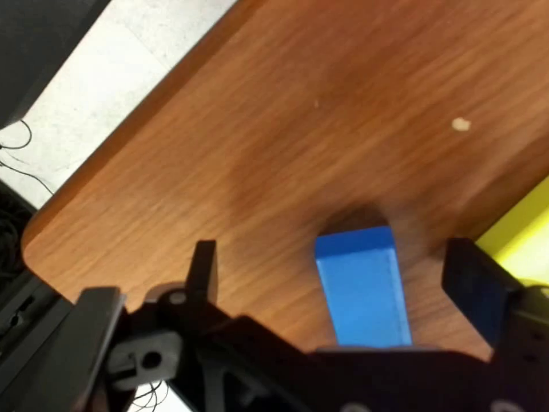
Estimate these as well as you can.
### i need the depth for the point at 90,17
(Unit: cm)
19.9 centimetres.

### Relative to the camera, is the point at 428,202 farther off than the point at 1,212?
Nope.

### Compute the depth of the point at 305,131 in camera coordinates. (Unit: cm)
15.8 centimetres.

### How far from the point at 50,108 is the point at 1,212? (Unit: cm)
32.7 centimetres.

### Between the point at 226,264 and the point at 90,17, what's the distance? (Unit: cm)
13.5 centimetres.

### I want the one farther from the camera, the point at 461,339 or the point at 50,108.
The point at 50,108.

### How far is the point at 305,131 from the point at 461,339? (Unit: cm)
12.6 centimetres.

